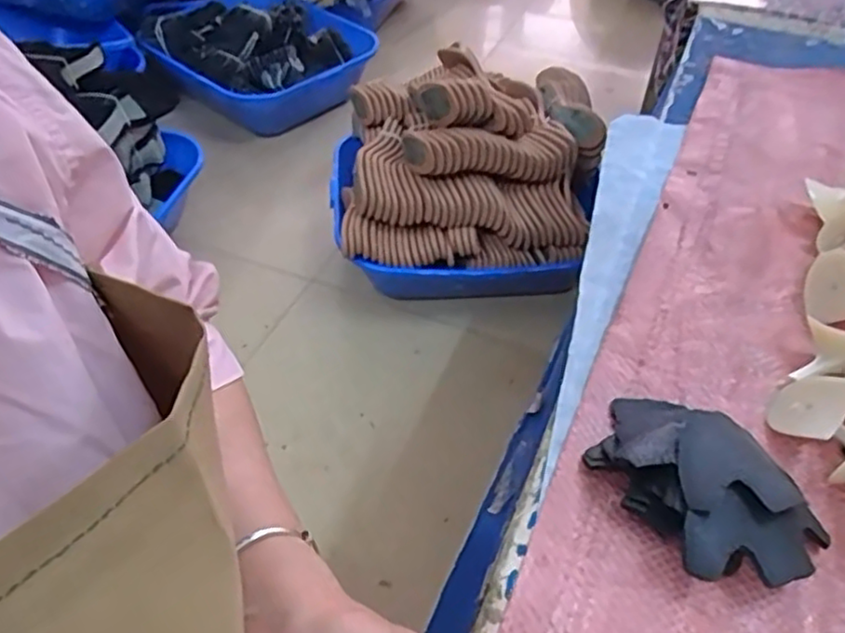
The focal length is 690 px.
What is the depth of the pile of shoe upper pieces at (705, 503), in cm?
37.3
